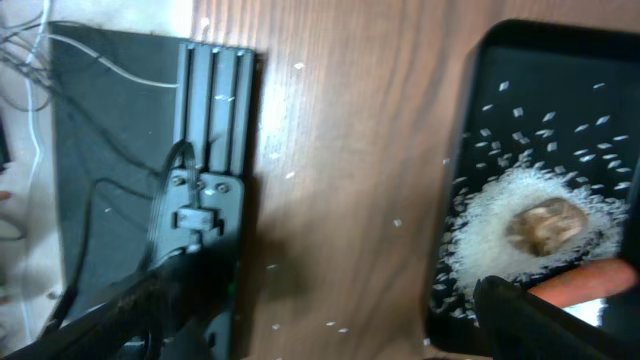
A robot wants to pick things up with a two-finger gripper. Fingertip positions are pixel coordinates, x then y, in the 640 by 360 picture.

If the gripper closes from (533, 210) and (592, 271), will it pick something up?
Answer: No

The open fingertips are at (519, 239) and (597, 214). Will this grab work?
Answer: No

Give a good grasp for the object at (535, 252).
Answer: [[511, 188], [570, 252]]

